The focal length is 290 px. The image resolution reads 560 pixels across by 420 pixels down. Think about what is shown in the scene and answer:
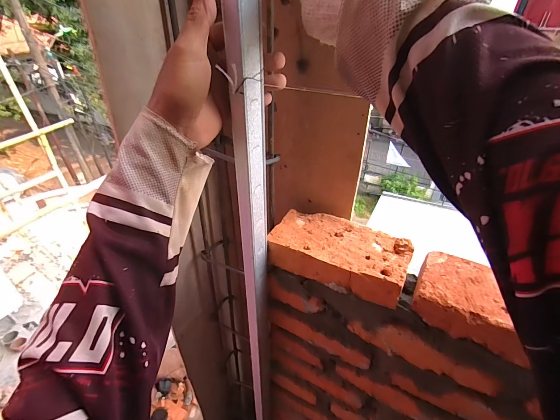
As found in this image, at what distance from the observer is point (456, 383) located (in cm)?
39.9

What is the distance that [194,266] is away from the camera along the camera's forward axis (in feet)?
1.935

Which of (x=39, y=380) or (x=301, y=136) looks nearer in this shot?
(x=39, y=380)

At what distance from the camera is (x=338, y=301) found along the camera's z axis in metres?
0.429

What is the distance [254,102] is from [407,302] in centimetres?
32.6

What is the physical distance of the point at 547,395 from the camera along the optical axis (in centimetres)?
14.8

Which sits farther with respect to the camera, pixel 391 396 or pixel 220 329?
pixel 220 329

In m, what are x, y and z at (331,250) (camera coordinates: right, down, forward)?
(0.074, 0.059, 0.417)

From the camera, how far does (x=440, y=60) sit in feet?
0.529

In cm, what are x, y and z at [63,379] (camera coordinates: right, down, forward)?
(-14.8, 11.6, 20.0)

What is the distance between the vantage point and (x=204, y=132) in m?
0.279

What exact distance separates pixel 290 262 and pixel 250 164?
17.5cm

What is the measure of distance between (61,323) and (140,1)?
13.60 inches

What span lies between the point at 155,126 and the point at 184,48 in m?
0.065

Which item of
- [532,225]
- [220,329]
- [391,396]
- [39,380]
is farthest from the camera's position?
[220,329]

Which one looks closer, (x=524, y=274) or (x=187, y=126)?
(x=524, y=274)

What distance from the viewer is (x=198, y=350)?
709mm

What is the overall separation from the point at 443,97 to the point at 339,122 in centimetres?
26.1

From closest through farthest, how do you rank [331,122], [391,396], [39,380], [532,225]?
[532,225] → [39,380] → [331,122] → [391,396]

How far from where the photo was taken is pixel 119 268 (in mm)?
227

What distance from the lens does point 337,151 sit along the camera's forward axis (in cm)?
44.0

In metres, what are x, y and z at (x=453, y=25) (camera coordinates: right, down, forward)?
(0.094, -0.100, 0.157)

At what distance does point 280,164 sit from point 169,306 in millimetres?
300
